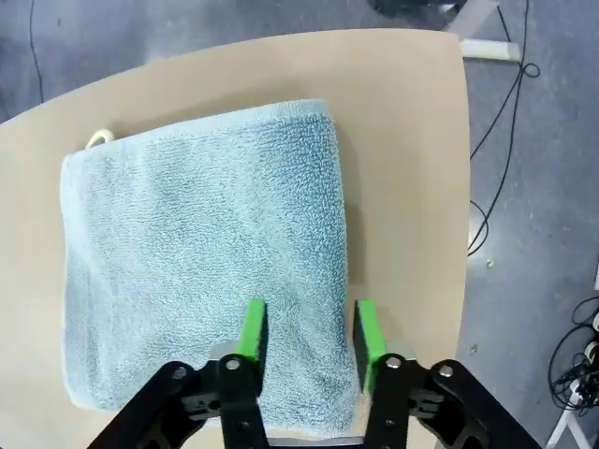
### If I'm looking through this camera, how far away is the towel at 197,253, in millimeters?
That's 154 millimeters.

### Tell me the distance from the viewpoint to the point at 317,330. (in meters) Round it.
0.15 meters, roughly.

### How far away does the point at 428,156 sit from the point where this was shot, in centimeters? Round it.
15 centimeters from the camera.

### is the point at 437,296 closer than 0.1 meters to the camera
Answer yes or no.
No

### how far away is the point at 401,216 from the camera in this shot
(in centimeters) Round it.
Roughly 16 centimeters.

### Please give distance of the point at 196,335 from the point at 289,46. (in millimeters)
About 154 millimeters.

